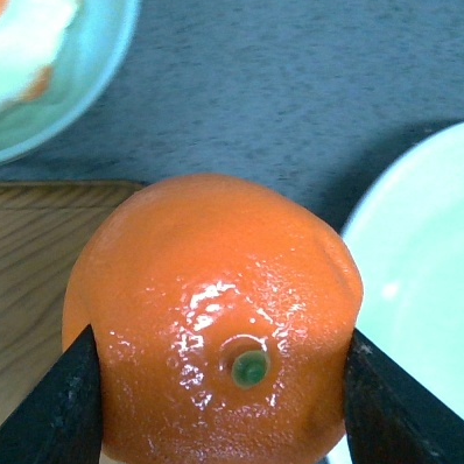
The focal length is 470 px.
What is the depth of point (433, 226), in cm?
21.2
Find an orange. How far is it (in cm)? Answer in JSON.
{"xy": [217, 294], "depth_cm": 8.8}
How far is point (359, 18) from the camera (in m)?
0.239
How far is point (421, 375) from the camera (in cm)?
21.8
